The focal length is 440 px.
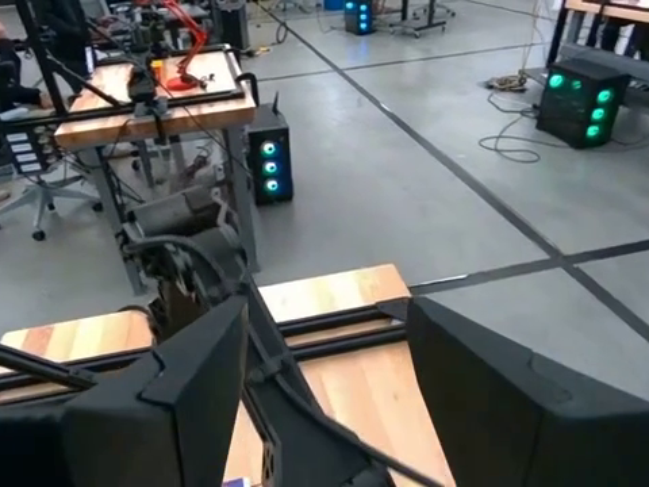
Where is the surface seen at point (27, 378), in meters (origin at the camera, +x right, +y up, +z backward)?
(-0.467, -0.212, -0.653)

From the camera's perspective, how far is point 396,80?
468.4 cm

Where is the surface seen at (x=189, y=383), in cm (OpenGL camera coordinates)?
(-2.0, -2.1, -6.4)

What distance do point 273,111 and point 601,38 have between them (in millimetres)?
2463

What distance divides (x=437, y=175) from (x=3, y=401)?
2740mm

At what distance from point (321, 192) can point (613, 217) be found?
165.7cm

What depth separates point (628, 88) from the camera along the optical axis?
3123 millimetres

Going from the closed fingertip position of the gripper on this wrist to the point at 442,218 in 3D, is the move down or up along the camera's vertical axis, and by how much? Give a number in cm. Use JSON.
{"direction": "up", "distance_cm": 16.1}

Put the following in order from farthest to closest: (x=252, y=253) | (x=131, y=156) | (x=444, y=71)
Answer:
(x=444, y=71)
(x=131, y=156)
(x=252, y=253)

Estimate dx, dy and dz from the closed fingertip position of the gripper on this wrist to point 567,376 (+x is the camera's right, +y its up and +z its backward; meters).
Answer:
(0.035, -0.002, 0.041)

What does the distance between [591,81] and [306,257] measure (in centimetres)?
229.5

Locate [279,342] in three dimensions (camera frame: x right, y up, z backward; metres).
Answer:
(-0.031, -0.068, -0.298)

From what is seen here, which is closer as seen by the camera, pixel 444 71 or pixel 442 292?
pixel 442 292

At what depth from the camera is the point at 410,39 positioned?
19.720ft

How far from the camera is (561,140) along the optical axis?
3357 millimetres

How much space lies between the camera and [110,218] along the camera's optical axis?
183.6 centimetres

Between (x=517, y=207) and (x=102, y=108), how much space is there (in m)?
2.252

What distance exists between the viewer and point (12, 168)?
177.2 centimetres

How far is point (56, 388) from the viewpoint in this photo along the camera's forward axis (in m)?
0.645

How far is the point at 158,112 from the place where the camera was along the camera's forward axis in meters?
1.664

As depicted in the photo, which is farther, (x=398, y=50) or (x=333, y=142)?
(x=398, y=50)

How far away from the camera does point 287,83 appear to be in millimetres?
4806

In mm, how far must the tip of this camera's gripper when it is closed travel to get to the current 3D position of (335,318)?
647

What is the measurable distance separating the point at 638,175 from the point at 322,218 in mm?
2034

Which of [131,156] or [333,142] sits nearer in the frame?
[131,156]

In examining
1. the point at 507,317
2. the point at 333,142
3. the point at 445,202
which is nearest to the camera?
the point at 507,317

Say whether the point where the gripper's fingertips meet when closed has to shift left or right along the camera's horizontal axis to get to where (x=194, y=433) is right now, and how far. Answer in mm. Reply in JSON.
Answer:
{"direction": "left", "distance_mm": 22}
